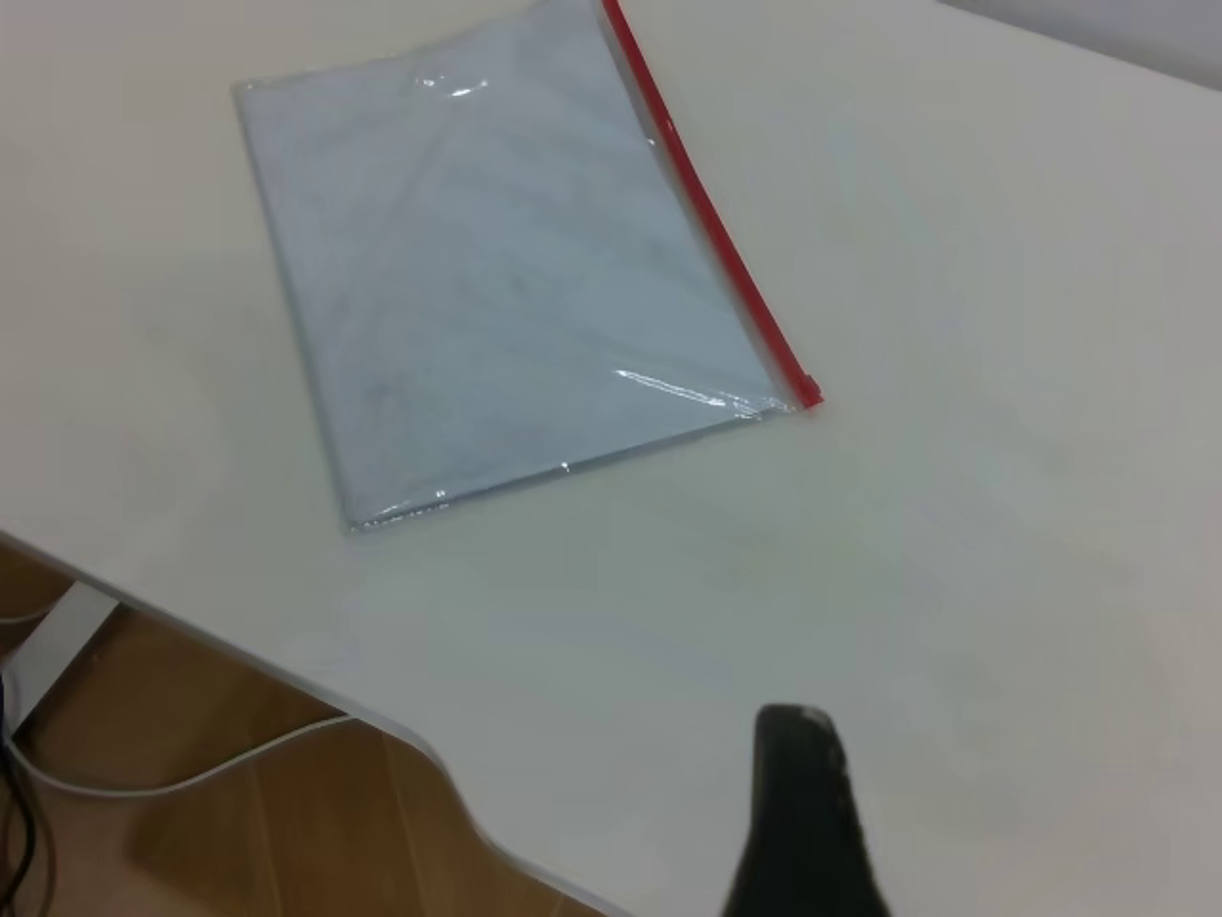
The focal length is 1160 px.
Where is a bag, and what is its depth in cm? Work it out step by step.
Location: (506, 268)
Edges: (291, 308), (707, 195)
Apparent size = sqrt((707 - 291)**2 + (308 - 195)**2) = 431 px
Real size ~ 23.1 cm
Depth = focal length * real size / apparent size = 1160 * 23.1 / 431 = 62.2 cm
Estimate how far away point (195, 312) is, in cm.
59.3
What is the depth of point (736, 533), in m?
0.530
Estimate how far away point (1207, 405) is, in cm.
57.4
